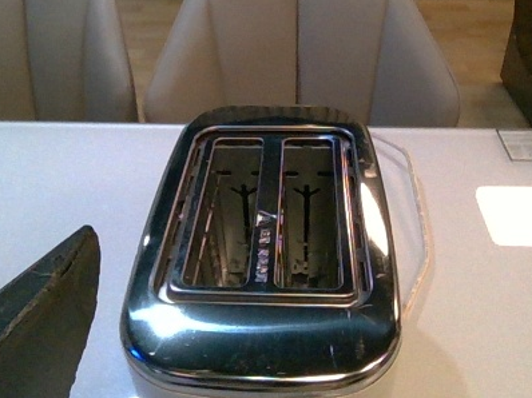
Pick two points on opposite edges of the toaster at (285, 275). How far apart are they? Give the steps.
Physical size ≈ 14.9 cm
Endpoints: (131, 275), (396, 275)
Apparent size = 396 − 131 = 265 px
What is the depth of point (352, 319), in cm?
27.1
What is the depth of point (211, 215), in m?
0.382
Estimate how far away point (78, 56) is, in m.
0.942
